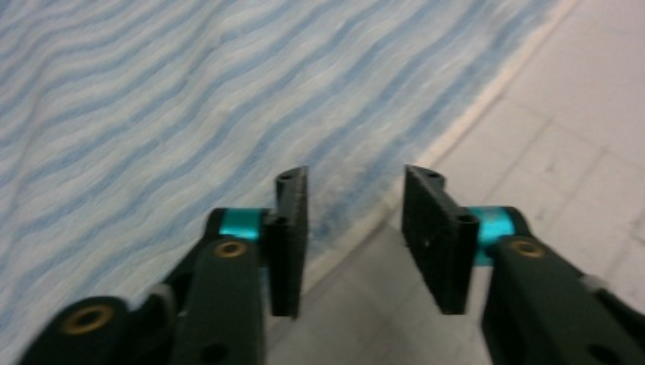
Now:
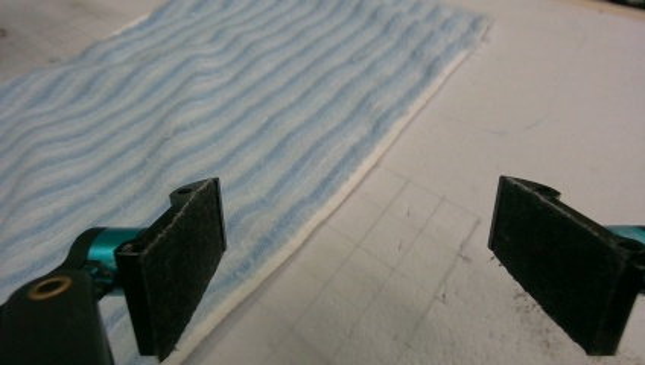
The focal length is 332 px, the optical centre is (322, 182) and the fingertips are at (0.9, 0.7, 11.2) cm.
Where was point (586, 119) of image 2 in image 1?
out of view
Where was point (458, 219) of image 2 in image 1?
[629, 183]
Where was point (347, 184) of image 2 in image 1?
[460, 121]
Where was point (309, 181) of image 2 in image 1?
[405, 114]
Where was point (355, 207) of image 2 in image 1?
[471, 154]
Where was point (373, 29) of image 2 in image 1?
out of view
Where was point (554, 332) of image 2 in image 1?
out of view
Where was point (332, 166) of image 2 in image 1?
[438, 93]
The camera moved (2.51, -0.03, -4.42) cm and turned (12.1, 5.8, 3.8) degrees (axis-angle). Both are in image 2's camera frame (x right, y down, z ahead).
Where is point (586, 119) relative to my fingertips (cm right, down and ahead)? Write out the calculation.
Match in image 1: out of view, so can't triangulate
Depth ≈ 20.1 cm
Right of the camera ≈ 16.2 cm
Down from the camera ≈ -3.8 cm
Offset = (right, down, depth) - fingertips = (16.2, -3.8, 20.1) - (0.9, 0.7, 11.2) = (15.3, -4.5, 8.9) cm
If I closed now, would that point be between the fingertips? no
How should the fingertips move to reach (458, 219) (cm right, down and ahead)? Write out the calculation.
Match in image 1: (629, 183)
Lens distortion: small
Without the rotation = (629, 183) rotated by (-12.1, -5.8, -3.8) degrees = (578, 233)
Parallax in x = 578 - 458 = 120 px
Pixels from centre = 578 - 322 = 256 px
Depth = (focal length × move right - pixels from centre × move ahead) / parallax = (332 × 2.51 - 256 × (-4.42)) / 120 = (833.32 - (-1131.52)) / 120 = 1964.84 / 120 = 16.4 cm
Right of the camera = (x - centre x) × depth / focal length = (458 - 322) × 16.4 / 332 = 6.7 cm
Down from the camera = (y - centre y) × depth / focal length = (219 - 182) × 16.4 / 332 = 1.8 cm
Offset = (right, down, depth) - fingertips = (6.7, 1.8, 16.4) - (0.9, 0.7, 11.2) = (5.8, 1.1, 5.2) cm
If I closed now, would that point be between the fingertips? no
